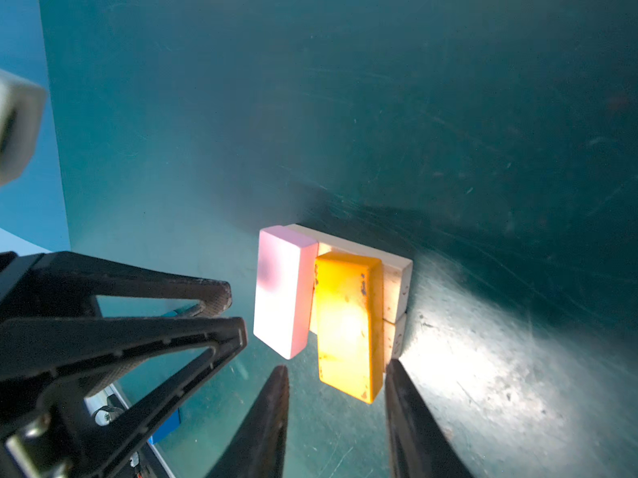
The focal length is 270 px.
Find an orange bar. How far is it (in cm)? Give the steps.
Position in the image: (349, 276)
Edges: (318, 328), (383, 327)
Size in the image = sqrt((383 - 318)**2 + (328 - 327)**2) = 65 px
Physical size ~ 2.9 cm
Distance from the camera = focal length * physical size / size in the image = 270 * 2.9 / 65 = 12.0 cm
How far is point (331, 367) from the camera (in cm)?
12.4
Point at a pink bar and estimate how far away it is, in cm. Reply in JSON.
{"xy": [287, 249], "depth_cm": 13.1}
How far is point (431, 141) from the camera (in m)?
0.113
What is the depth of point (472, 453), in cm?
12.1
